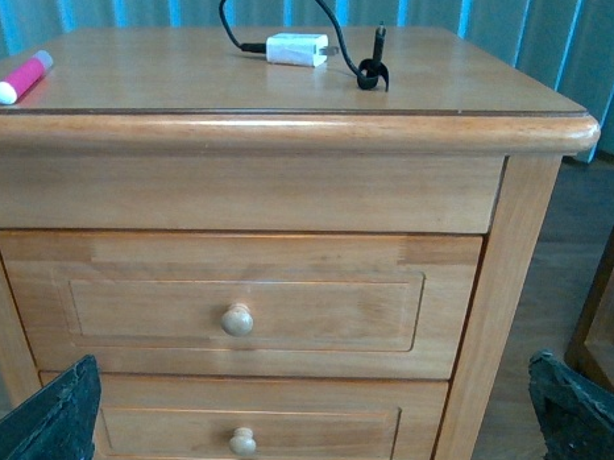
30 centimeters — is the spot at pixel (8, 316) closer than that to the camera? no
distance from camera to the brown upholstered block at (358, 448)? not in frame
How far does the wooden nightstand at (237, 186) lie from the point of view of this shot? 36.8 centimeters
